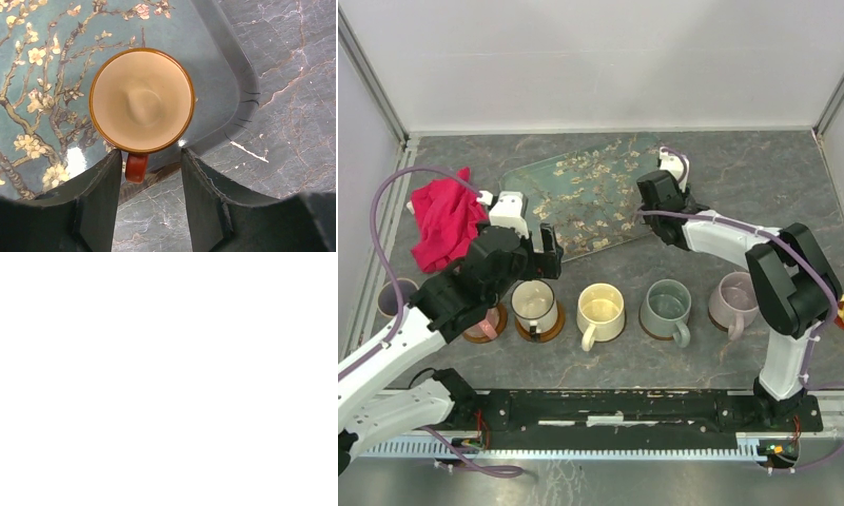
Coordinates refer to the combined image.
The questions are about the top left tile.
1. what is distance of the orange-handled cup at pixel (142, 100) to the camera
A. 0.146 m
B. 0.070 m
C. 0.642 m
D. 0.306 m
A. 0.146 m
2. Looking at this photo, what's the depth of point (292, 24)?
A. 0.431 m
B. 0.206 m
B. 0.206 m
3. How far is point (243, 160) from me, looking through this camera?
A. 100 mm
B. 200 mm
B. 200 mm
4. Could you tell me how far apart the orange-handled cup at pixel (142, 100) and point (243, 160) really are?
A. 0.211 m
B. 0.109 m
B. 0.109 m
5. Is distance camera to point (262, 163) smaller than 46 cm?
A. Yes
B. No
A. Yes
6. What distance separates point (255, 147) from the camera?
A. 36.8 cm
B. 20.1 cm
B. 20.1 cm
